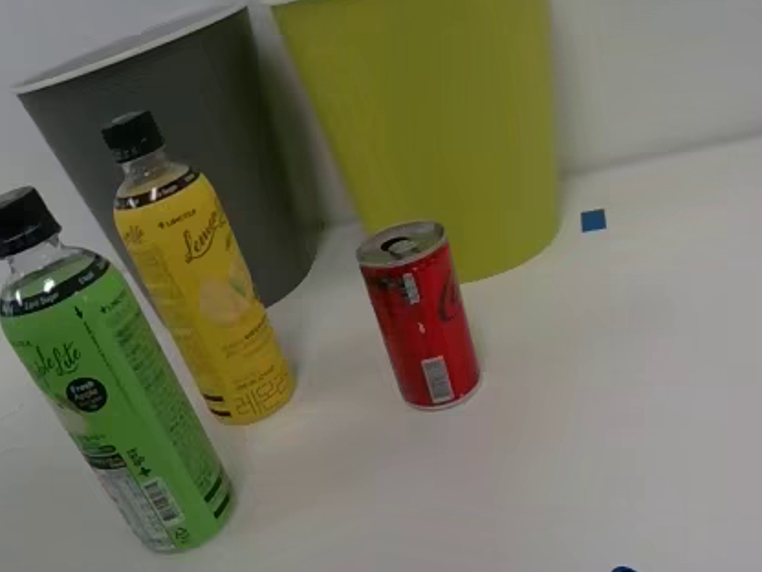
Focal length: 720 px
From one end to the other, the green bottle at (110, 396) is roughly 8.2 inches.
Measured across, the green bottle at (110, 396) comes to 2.3 inches.
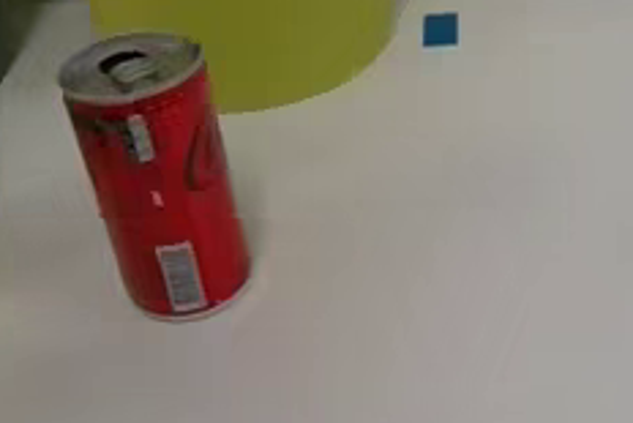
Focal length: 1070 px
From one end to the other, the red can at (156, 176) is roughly 4.4 inches.
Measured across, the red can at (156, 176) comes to 2.0 inches.
